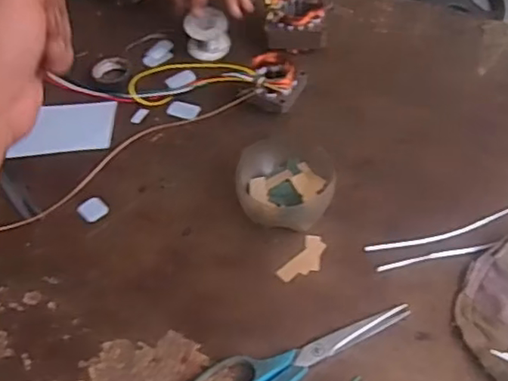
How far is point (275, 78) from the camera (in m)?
0.647
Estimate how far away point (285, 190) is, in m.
0.558
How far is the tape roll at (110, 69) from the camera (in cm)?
71.9
